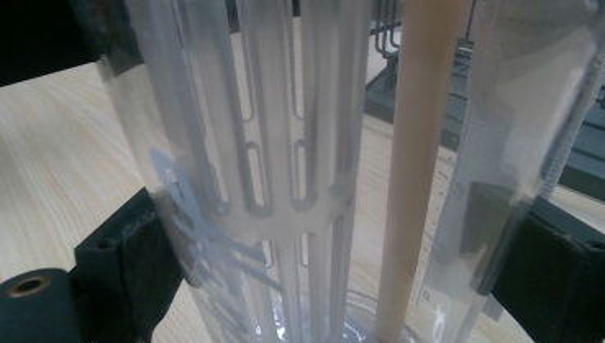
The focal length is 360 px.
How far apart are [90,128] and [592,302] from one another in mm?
321

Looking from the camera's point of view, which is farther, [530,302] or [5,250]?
[5,250]

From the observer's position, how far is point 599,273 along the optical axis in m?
0.063

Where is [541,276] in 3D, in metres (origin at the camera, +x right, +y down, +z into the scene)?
(0.048, 0.021, 0.071)

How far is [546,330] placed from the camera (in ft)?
0.229

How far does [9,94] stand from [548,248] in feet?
1.494

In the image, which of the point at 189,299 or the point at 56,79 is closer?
the point at 189,299

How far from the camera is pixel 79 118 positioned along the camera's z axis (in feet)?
0.987

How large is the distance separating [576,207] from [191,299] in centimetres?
20.0

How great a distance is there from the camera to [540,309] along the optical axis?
71mm

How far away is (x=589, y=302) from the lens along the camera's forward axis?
2.58 inches

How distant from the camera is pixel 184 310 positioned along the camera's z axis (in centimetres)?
15.0

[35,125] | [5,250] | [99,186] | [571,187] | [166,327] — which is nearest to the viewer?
[166,327]

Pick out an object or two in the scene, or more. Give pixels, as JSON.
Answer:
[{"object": "container", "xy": [295, 191]}]

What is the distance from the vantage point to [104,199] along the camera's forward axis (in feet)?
0.698

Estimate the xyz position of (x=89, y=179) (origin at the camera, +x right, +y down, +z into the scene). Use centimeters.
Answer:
(-14.0, 0.5, 23.0)

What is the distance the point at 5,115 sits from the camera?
31.3cm
